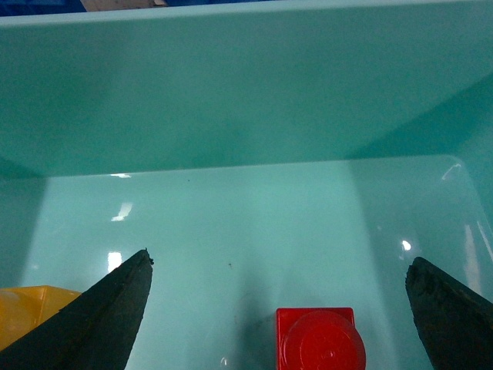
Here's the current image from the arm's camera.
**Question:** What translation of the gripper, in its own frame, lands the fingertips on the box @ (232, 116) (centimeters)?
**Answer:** The hand-frame displacement from the fingertips to the box @ (232, 116) is 1.9 centimetres to the left, 2.7 centimetres up and 7.4 centimetres forward.

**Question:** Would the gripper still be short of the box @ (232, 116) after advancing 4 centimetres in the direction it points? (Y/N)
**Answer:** Y

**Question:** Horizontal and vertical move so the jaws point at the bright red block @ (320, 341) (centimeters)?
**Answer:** Jog 1.3 centimetres to the right and 1.7 centimetres down.

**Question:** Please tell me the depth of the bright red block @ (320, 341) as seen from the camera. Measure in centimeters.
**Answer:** The bright red block @ (320, 341) sits about 9.6 centimetres away.

